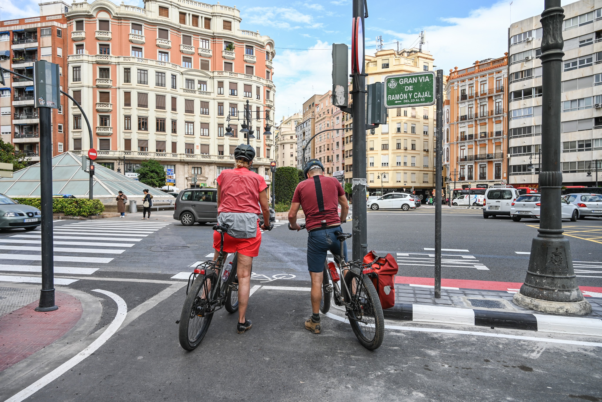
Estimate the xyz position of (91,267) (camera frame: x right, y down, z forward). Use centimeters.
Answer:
(-434, 138, 779)

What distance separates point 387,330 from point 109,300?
385 cm

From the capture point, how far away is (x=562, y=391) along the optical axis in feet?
9.37

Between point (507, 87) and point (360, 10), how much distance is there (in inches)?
2277

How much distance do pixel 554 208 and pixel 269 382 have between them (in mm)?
3984

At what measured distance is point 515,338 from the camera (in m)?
3.92

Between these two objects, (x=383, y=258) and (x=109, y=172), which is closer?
(x=383, y=258)

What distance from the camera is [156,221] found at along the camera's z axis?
19.8m

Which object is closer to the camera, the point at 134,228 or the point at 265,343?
the point at 265,343

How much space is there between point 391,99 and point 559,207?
8.10 ft

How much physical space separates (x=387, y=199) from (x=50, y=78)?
3185 centimetres

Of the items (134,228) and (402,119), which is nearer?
(134,228)

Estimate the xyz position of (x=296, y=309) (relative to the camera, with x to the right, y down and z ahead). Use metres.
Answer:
(-0.05, 1.40, 4.89)

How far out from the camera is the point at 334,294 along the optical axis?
13.6 feet

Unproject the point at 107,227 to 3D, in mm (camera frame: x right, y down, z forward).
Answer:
(-8064, 1092, 15703)

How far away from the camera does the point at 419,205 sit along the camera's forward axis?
149 ft

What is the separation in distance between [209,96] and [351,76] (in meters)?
52.8

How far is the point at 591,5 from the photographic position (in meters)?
41.2

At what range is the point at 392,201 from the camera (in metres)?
34.4

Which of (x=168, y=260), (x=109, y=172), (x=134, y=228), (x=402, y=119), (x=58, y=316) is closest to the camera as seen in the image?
(x=58, y=316)

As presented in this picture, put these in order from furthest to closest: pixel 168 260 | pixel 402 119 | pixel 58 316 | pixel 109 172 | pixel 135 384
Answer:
pixel 402 119 > pixel 109 172 > pixel 168 260 > pixel 58 316 > pixel 135 384

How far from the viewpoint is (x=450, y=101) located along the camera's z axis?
62219mm

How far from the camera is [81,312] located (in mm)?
4688
